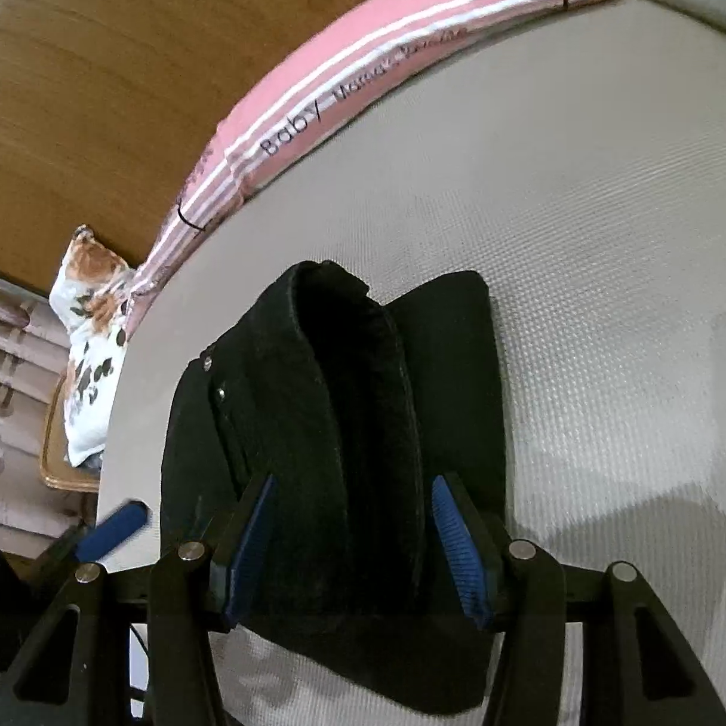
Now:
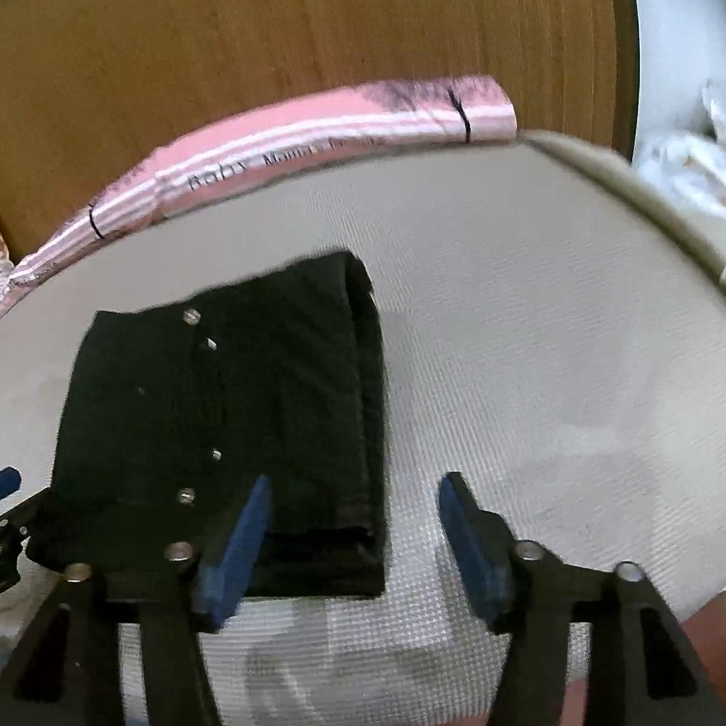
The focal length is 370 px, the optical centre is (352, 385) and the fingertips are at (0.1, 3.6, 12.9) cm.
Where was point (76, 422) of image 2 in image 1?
[169, 468]
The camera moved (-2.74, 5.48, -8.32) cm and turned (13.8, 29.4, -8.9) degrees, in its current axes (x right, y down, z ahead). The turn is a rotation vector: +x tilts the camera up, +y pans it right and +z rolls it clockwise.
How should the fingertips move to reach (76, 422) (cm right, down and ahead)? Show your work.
Match in image 1: (169, 468)
Lens distortion: too large to triangulate
Depth: about 21.1 cm
Right of the camera: about -19.9 cm
Down from the camera: about 2.7 cm
From the fingertips = (right, down, depth) - fingertips = (-19.9, 2.7, 21.1) - (0.1, 3.6, 12.9) = (-20.0, -0.9, 8.2) cm
Would closing now pinch that exact spot? no
